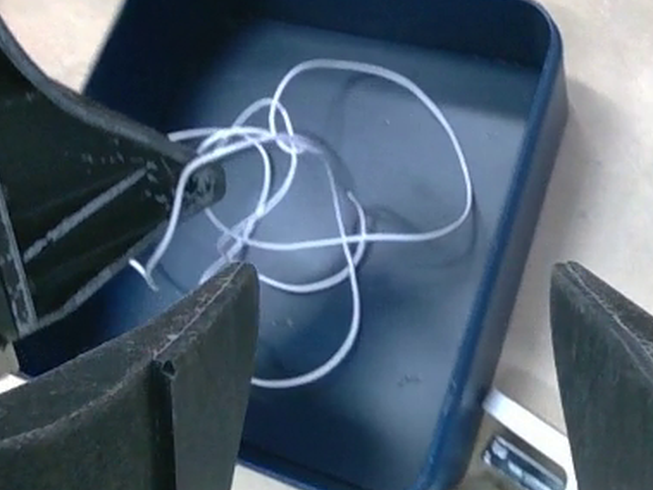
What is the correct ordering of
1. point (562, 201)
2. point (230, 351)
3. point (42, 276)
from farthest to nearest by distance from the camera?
point (562, 201) → point (42, 276) → point (230, 351)

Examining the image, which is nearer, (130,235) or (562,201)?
(130,235)

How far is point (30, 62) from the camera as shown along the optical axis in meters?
0.179

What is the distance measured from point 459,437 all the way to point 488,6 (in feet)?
0.508

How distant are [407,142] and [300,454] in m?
0.135

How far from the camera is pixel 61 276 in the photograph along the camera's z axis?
0.703 ft

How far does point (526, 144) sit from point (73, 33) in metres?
0.267

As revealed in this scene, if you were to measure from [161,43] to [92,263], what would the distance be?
15.7cm

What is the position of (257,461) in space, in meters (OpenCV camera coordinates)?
(-0.023, 0.076, 0.274)

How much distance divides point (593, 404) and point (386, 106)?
233 mm

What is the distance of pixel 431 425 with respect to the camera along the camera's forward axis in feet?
0.938

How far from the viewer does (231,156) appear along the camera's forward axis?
348 millimetres

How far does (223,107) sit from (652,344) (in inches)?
11.33

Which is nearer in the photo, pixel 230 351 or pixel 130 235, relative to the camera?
pixel 230 351

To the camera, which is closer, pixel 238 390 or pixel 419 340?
pixel 238 390

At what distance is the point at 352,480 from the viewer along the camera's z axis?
29.1 cm

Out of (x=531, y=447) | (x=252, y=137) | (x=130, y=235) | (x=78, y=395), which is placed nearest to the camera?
(x=78, y=395)

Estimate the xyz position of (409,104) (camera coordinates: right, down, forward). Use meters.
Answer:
(0.037, -0.062, 0.324)

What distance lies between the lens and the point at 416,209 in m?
0.311

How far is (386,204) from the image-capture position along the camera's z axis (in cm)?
31.6

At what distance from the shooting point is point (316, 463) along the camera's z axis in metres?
0.298

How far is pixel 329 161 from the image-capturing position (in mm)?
330

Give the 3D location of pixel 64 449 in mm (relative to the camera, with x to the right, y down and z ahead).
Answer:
(-23, 18, 70)
